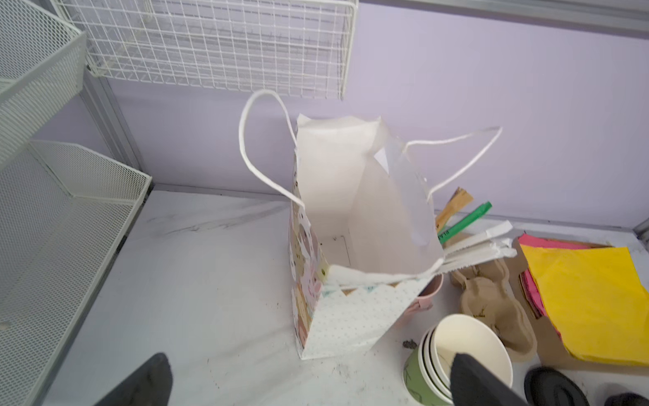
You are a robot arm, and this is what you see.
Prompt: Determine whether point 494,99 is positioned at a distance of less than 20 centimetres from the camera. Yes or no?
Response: no

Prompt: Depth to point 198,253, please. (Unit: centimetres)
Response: 51.3 centimetres

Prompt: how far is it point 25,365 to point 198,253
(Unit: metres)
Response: 0.263 metres

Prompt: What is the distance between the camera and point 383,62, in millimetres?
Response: 443 millimetres

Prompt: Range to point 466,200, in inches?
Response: 14.5 inches

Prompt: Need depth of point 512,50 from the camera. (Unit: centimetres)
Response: 43.0 centimetres

